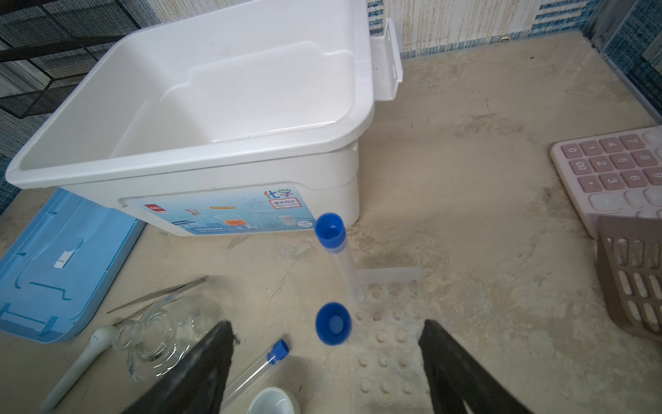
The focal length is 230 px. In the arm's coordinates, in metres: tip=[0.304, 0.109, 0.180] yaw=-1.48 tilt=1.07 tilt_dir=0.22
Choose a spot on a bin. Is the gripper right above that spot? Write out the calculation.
Bin: at (214, 107)
Spot straight below the gripper: (363, 355)
Offset right in the picture: about -0.203 m
Offset up in the picture: about 0.326 m
Picture right, in the arm's axes = (cos(yaw), sin(yaw)) = (cos(-1.48), sin(-1.48)) = (0.091, -0.996)
Picture up, in the arm's axes = (-sin(yaw), cos(yaw)) = (0.996, 0.091)
Move = offset right * picture right + offset up * picture up = -0.203 * (0.091, -0.996) + 0.326 * (0.996, 0.091) = (0.306, 0.232) m
Goal = tip + move = (0.304, 0.109) + (0.306, 0.232) = (0.610, 0.341) m
Length of the move = sqrt(0.306^2 + 0.232^2) = 0.384 m
Lined up (within 0.02 m)? 0.384 >= 0.02, so no
